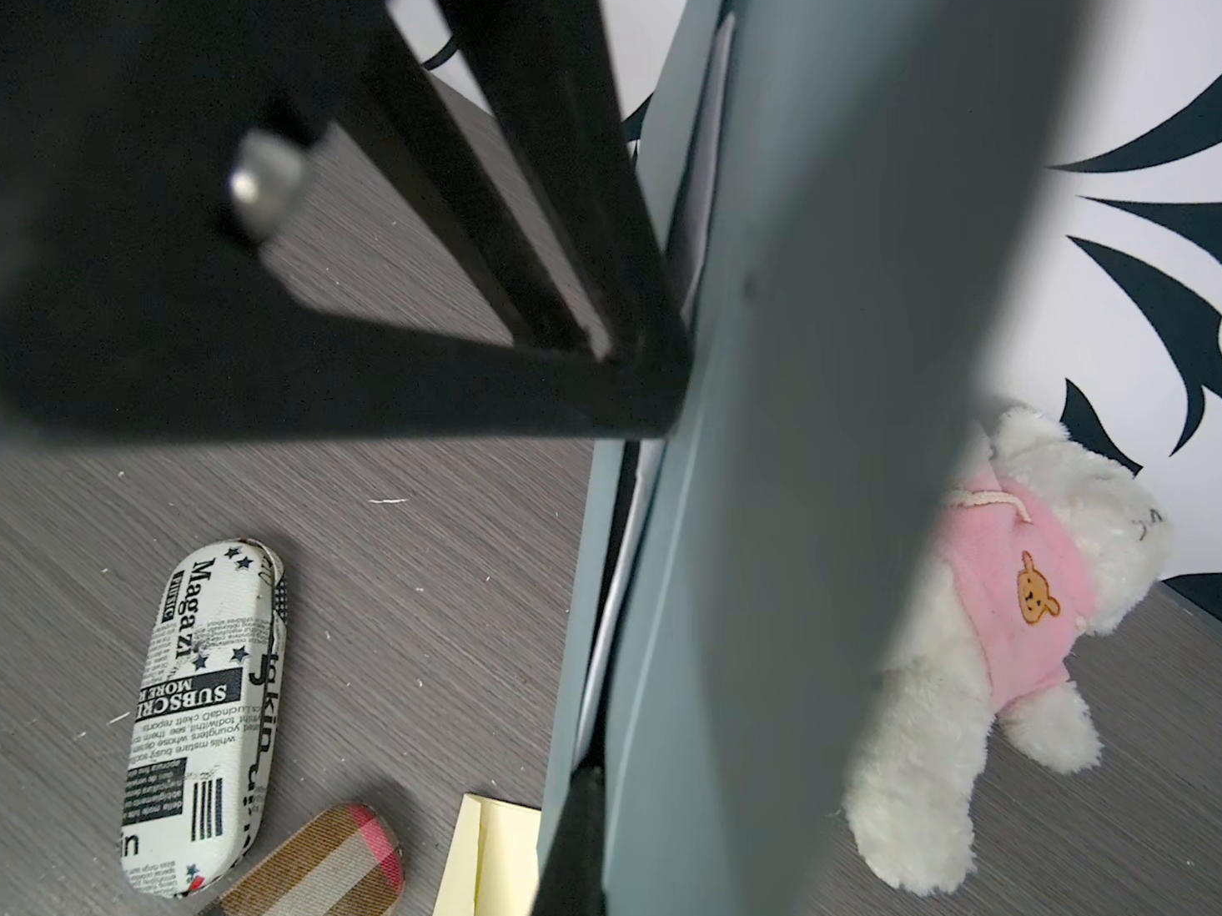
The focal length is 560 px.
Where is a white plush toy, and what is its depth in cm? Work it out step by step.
Position in the image: (1049, 549)
Edges: (930, 892), (1081, 447)
Apparent span = √((1081 - 930)² + (892 - 447)²) = 470 px
Physical span ≈ 27.5 cm
Distance = focal length × physical span / apparent span = 560 × 27.5 / 470 = 32.8 cm
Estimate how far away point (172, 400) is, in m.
0.041
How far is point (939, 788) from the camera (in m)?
0.286
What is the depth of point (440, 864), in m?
0.302
